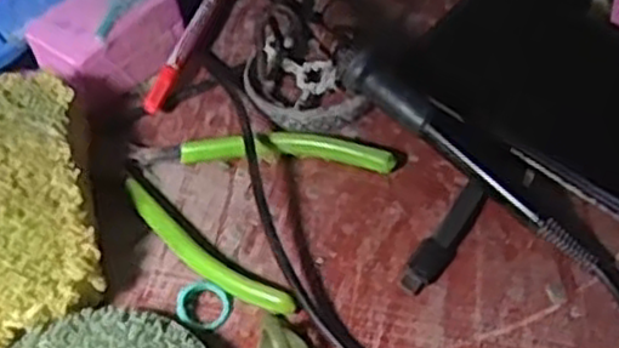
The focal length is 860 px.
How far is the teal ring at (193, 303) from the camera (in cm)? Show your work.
Opposite edges: (175, 306), (233, 306)
Physical span ≈ 2.5 cm
Span in pixels = 233 - 175 = 58 px
Distance from the camera = focal length × physical span / span in pixels = 860 × 2.5 / 58 = 37.1 cm
